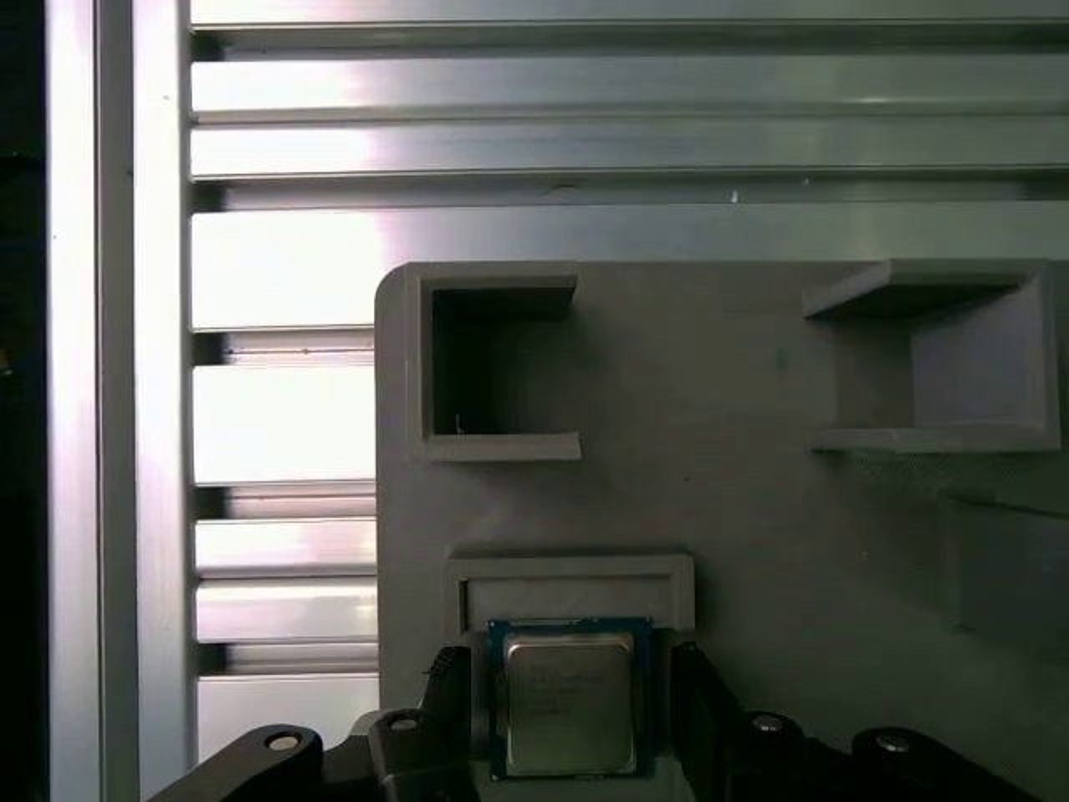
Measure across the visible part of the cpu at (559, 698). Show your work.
Physical size ≈ 3.6 cm
Endpoints: (496, 699), (653, 697)
Size in the image = √((653 − 496)² + (699 − 697)²) = 157 px
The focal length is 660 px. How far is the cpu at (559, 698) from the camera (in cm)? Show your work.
Depth = focal length × physical size ÷ size in the image = 660 × 3.6 ÷ 157 = 15.1 cm
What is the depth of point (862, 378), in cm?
16.6
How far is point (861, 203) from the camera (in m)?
0.17
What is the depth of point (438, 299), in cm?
13.3
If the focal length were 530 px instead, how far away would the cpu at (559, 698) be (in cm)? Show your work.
Depth = focal length × physical size ÷ size in the image = 530 × 3.6 ÷ 157 = 12.2 cm
